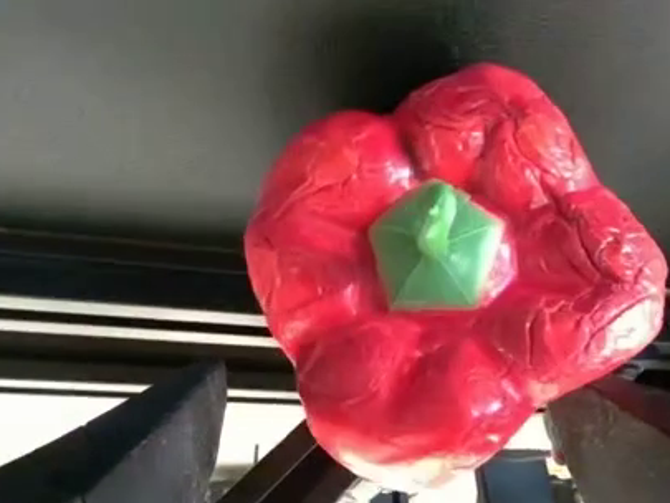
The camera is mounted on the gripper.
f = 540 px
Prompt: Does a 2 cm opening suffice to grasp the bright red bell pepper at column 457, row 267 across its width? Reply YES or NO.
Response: NO

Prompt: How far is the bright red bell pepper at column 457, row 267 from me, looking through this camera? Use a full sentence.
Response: From the lens, the bright red bell pepper at column 457, row 267 is about 79 mm away.

